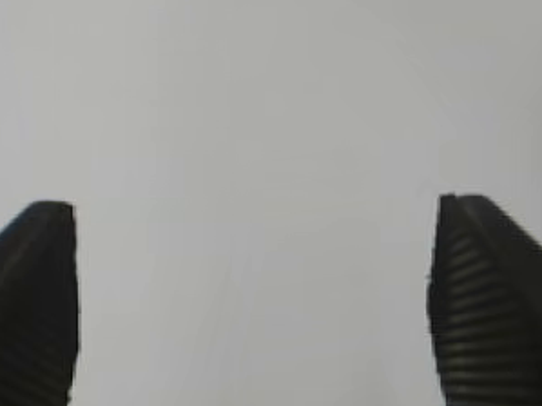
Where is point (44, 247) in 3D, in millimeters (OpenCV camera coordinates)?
(-26, 5, 104)

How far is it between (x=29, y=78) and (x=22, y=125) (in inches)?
1.06

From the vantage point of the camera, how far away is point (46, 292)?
10.5 cm

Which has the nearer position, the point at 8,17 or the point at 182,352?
the point at 182,352

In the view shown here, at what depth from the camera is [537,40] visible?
45.2cm

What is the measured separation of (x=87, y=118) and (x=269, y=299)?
120 mm

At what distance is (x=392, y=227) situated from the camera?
0.40 metres

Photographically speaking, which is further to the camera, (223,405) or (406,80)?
(406,80)

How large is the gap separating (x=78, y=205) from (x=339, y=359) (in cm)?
12.8

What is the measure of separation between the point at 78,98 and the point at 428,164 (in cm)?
16.6

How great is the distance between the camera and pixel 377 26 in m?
0.45

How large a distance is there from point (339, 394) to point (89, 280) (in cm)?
11.1

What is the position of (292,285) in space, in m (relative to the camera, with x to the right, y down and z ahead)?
(0.009, 0.034, 0.380)

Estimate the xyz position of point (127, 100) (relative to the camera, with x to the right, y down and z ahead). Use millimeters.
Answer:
(-68, -48, 418)

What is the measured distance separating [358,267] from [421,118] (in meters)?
0.09

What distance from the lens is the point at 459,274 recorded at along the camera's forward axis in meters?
0.11

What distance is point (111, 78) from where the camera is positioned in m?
0.42

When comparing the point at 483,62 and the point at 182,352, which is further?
the point at 483,62

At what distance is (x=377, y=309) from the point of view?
0.38 metres

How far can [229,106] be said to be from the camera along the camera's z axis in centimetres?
42.0

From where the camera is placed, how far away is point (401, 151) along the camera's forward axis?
1.361 feet
